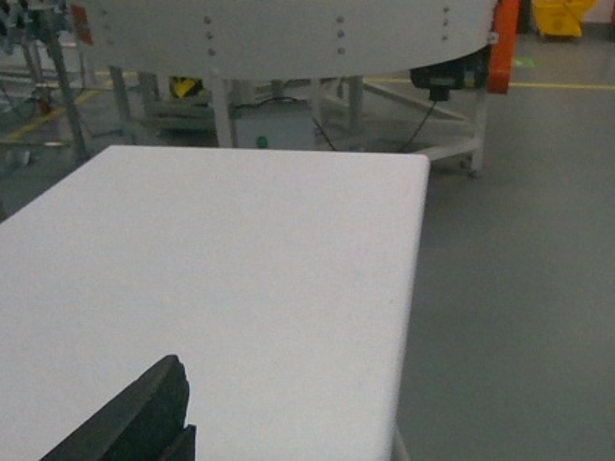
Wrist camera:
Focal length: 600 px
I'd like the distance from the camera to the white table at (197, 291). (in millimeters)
588

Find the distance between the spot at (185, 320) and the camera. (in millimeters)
547

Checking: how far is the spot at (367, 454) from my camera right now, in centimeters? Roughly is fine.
39

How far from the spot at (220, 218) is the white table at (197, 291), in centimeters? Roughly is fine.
15

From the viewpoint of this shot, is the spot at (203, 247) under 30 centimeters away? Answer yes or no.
no

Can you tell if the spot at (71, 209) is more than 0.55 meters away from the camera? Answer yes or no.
yes

